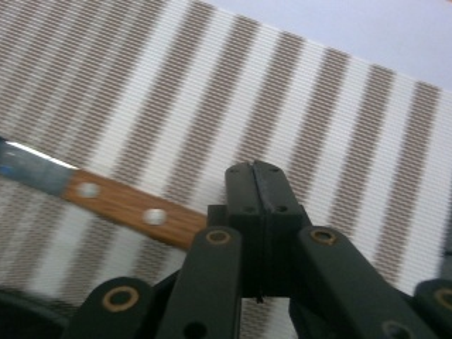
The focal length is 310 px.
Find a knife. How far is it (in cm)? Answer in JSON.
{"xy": [54, 174], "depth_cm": 12.8}
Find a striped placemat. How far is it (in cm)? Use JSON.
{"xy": [157, 91], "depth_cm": 13.8}
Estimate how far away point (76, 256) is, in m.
0.121
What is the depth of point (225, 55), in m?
0.144
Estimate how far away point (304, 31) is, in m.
0.148
